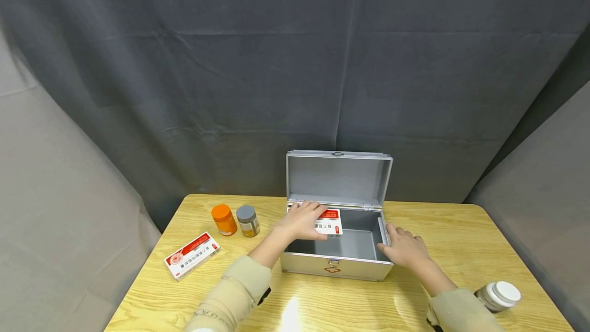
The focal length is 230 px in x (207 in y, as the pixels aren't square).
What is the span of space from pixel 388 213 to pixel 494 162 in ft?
1.111

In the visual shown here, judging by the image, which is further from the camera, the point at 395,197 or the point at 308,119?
the point at 395,197

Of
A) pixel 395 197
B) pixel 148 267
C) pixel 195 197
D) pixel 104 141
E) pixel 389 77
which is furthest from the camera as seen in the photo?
pixel 195 197

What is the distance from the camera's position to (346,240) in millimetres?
644

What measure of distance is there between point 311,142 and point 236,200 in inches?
14.64

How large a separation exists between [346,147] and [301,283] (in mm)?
412

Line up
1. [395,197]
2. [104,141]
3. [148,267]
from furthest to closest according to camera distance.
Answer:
1. [395,197]
2. [148,267]
3. [104,141]

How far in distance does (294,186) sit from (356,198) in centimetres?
17.4

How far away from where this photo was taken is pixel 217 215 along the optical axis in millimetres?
626

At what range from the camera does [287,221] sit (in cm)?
47.6

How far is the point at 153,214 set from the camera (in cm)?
79.5

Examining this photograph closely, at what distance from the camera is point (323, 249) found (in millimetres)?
623

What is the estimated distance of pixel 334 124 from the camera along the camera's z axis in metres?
0.550

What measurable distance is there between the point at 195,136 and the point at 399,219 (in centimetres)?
67.5

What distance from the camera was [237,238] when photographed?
0.675 m

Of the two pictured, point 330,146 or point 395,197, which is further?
point 395,197

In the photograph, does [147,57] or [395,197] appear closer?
[147,57]

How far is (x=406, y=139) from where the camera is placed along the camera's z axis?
1.948 ft

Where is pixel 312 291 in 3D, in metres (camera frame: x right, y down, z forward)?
(0.060, 0.336, 0.539)

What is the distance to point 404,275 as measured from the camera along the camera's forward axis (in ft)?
1.824

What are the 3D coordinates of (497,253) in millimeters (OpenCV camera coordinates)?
(554, 258, 595)

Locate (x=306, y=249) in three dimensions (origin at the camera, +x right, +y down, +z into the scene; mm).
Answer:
(55, 264, 634)

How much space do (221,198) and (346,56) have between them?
2.082 feet
